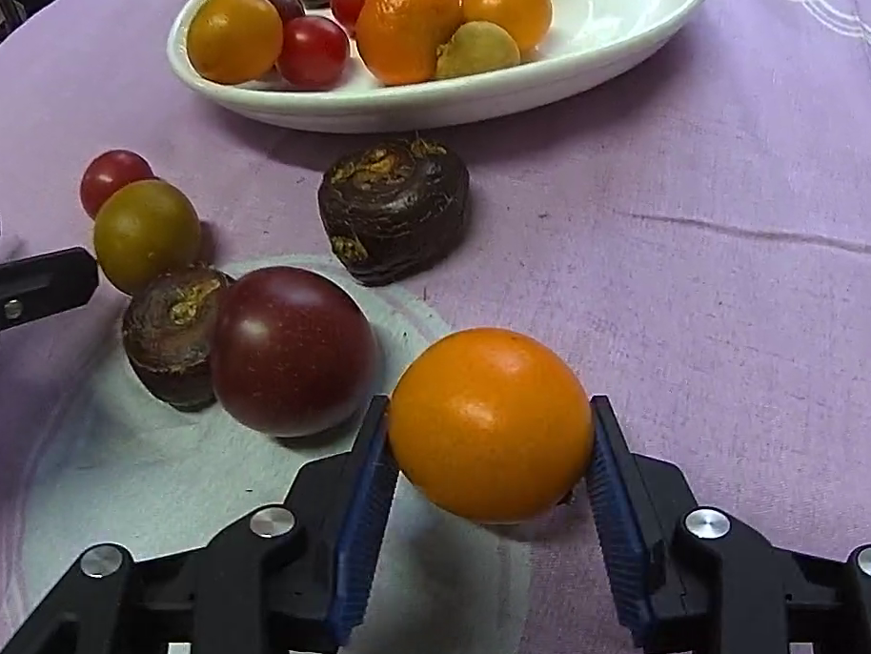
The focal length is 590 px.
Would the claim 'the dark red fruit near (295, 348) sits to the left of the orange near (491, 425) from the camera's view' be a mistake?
No.

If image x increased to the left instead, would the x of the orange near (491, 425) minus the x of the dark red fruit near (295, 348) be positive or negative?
Negative.

